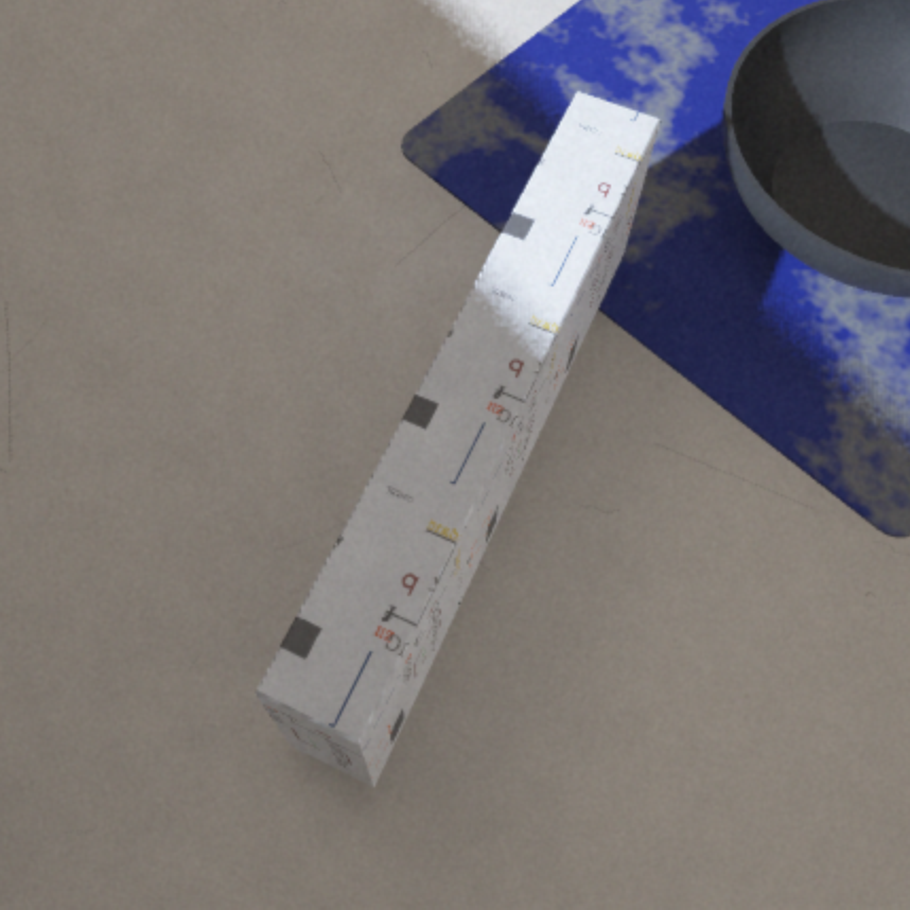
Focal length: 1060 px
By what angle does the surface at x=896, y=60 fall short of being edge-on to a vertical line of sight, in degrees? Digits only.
36
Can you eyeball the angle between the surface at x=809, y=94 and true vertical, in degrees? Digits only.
46
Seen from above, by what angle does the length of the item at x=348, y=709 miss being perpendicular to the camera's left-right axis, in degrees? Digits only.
22
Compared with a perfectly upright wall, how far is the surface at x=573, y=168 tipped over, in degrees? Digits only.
90
